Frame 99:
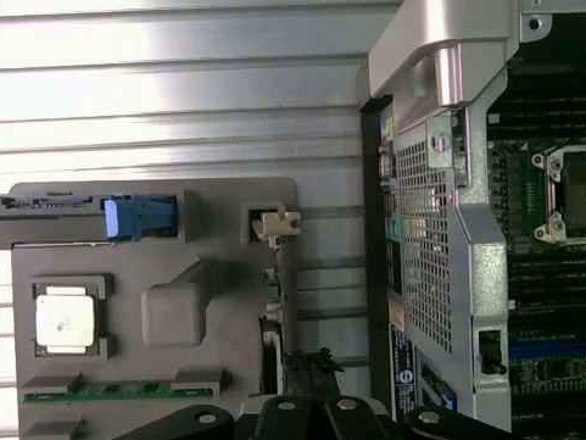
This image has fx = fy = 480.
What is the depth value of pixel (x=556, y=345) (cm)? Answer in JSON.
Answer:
{"value_cm": 37}
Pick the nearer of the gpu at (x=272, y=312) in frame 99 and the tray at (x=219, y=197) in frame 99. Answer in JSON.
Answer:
{"value": "gpu"}
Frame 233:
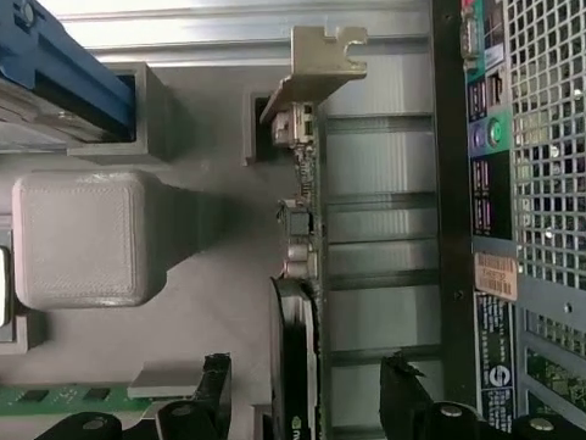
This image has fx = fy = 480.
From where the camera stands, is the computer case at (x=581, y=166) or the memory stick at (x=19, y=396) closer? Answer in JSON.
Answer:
{"value": "computer case"}
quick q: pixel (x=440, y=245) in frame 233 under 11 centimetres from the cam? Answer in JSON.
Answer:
{"value": false}
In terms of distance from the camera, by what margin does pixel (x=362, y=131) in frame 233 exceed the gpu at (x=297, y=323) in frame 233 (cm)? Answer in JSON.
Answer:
{"value_cm": 8}
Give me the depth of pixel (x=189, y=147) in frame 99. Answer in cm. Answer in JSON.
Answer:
{"value_cm": 37}
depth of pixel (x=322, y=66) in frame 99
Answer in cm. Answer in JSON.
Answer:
{"value_cm": 37}
